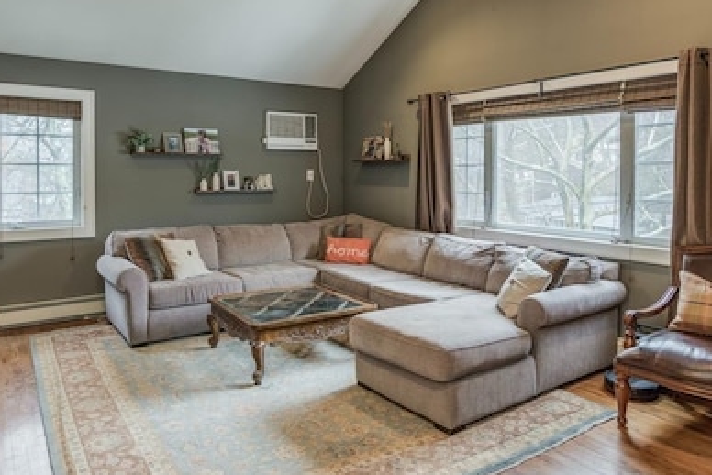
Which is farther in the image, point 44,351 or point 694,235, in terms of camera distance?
point 44,351

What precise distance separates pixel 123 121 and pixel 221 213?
1280 millimetres

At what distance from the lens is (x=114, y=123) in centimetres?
522

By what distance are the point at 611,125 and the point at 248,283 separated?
3127 millimetres

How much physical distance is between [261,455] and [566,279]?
84.8 inches

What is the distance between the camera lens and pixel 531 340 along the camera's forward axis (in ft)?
10.5

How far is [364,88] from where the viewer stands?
6168 mm

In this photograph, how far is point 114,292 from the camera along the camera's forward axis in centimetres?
463

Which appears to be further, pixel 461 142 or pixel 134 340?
pixel 461 142

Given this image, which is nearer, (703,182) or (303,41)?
(703,182)

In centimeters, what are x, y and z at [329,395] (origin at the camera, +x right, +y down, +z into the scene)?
(-15, 92, 339)

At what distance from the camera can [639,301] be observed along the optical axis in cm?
368

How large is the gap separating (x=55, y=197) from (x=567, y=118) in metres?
4.46

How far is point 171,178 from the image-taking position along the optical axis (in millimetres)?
5548

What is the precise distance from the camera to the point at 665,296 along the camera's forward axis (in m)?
3.22

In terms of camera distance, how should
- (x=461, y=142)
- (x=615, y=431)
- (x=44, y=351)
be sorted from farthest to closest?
(x=461, y=142) > (x=44, y=351) > (x=615, y=431)

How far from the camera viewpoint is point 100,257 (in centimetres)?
512

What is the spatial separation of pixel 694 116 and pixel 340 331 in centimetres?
256

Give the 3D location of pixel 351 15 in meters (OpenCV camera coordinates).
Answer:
(-0.04, -2.18, 5.30)

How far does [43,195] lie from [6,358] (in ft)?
5.02

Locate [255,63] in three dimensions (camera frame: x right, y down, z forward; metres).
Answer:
(-1.01, -1.79, 5.62)

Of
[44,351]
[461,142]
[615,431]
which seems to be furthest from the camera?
[461,142]

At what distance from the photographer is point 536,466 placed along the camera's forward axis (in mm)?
2576
